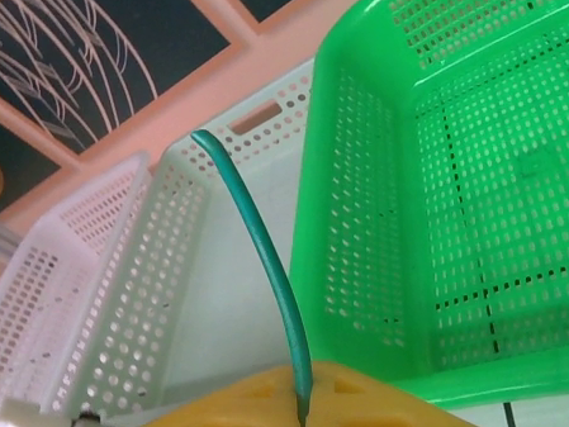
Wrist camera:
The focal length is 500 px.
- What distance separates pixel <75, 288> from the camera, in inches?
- 27.5 in
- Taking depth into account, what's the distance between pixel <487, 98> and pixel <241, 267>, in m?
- 0.274 m
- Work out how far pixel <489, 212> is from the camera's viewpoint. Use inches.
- 13.6 in
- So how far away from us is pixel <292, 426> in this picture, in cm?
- 6.8 cm
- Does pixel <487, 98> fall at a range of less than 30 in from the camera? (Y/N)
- Y
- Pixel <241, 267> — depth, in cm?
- 50.0 cm
